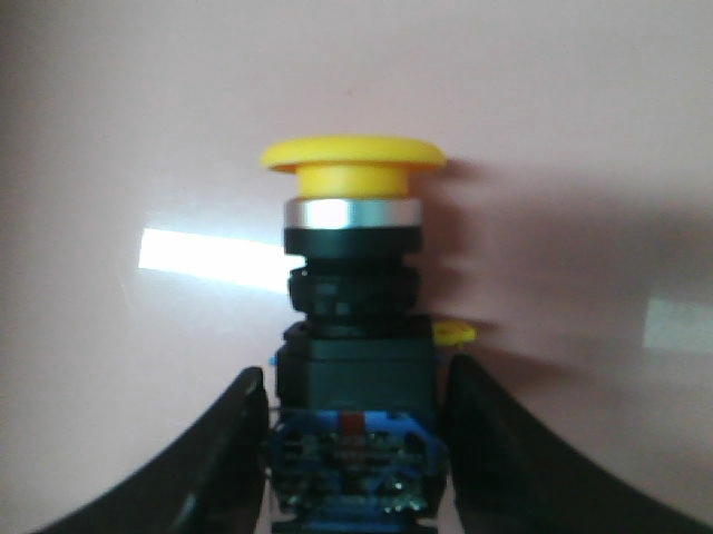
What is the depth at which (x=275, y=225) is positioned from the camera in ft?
0.423

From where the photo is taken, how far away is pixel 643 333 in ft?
0.393

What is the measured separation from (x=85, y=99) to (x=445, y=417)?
0.369 ft

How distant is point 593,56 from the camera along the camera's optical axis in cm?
12.3

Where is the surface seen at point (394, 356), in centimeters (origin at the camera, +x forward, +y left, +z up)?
(9.4, -0.6, -1.8)

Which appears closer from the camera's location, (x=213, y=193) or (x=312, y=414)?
(x=312, y=414)

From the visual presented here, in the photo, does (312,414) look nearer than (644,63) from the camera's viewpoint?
Yes

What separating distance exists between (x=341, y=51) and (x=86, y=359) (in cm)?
9.5

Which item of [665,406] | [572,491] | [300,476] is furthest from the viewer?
[665,406]

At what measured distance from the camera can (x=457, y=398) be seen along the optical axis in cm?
10.1

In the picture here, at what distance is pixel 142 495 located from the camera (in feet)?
0.228

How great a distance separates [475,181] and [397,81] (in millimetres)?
30

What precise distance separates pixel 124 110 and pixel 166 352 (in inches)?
2.33

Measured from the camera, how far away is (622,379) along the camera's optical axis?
120 mm

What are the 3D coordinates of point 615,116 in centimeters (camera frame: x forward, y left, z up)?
(12.2, -5.7, 3.1)

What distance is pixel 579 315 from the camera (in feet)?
0.399

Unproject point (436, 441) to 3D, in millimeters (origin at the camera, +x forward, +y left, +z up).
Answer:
(94, -13, -32)

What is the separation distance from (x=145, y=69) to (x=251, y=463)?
3.78 inches

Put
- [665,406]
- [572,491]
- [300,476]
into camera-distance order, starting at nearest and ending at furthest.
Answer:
[572,491], [300,476], [665,406]

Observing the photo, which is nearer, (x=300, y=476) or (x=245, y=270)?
(x=300, y=476)

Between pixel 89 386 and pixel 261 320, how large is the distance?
44mm

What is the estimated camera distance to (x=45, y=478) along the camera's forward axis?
0.132 meters

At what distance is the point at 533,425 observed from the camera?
0.285ft
